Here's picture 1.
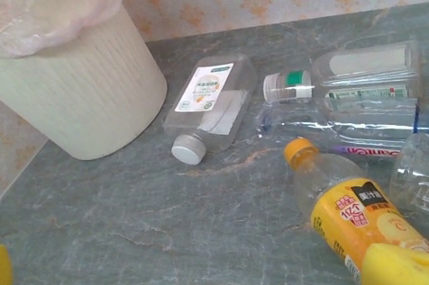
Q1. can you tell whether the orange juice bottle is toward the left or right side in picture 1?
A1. right

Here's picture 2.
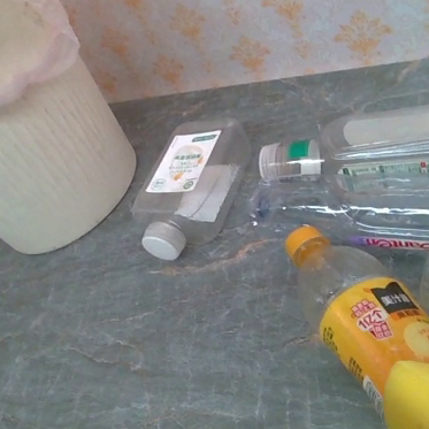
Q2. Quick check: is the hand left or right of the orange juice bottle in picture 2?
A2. left

